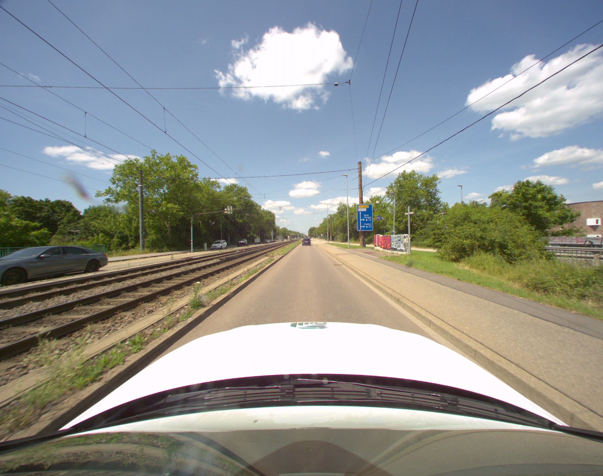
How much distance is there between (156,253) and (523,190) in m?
43.0

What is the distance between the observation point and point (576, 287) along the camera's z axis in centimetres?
401

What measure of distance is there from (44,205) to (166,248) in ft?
163

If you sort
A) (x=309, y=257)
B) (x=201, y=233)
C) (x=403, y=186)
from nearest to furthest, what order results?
(x=309, y=257)
(x=403, y=186)
(x=201, y=233)

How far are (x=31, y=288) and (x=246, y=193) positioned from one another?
66.6m

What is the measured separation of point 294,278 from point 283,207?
22575 millimetres

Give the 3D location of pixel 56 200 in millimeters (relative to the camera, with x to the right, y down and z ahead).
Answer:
(-64657, -9263, 58579)

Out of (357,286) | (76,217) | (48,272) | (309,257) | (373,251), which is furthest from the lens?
(76,217)

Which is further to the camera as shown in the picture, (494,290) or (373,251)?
(373,251)

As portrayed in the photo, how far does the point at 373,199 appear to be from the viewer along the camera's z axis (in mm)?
54153

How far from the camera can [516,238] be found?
10.4 meters

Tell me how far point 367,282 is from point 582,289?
4.50 metres

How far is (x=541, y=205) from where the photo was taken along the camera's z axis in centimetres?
2219

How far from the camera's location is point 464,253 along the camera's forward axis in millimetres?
11640

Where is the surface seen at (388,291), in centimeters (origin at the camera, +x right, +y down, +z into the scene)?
(212, 140, 580)

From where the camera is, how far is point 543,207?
2225cm

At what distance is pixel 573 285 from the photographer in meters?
4.30

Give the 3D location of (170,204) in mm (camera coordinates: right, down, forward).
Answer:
(-21234, -5045, 35418)

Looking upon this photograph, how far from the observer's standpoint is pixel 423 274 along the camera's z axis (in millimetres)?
7506

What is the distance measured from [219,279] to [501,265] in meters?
10.1

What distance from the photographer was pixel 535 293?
452 centimetres

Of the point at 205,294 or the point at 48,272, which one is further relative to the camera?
the point at 48,272

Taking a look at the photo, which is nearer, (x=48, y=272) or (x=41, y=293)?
(x=41, y=293)
